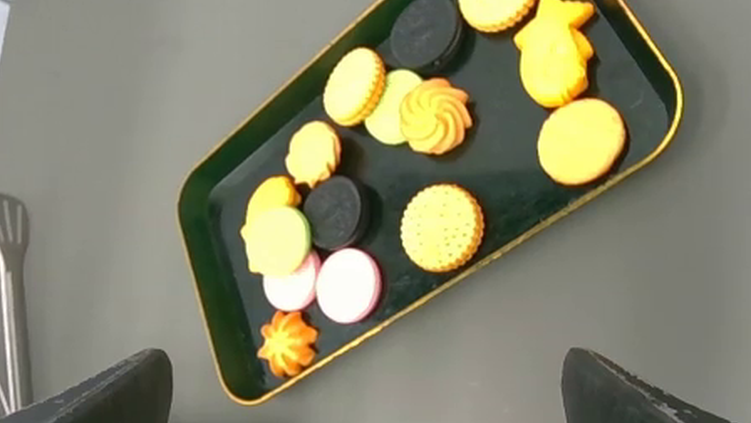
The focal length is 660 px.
Input: If the photo were rotated 90 degrees clockwise, which would be further right: the orange cookie at [312, 158] or the dark round cookie at [428, 29]?
Output: The dark round cookie
Input: If every pixel's x is replaced by image width minus x, does the dark round cookie at [428, 29] then sit to the right or left of the orange cookie at [312, 158]?
Output: Left
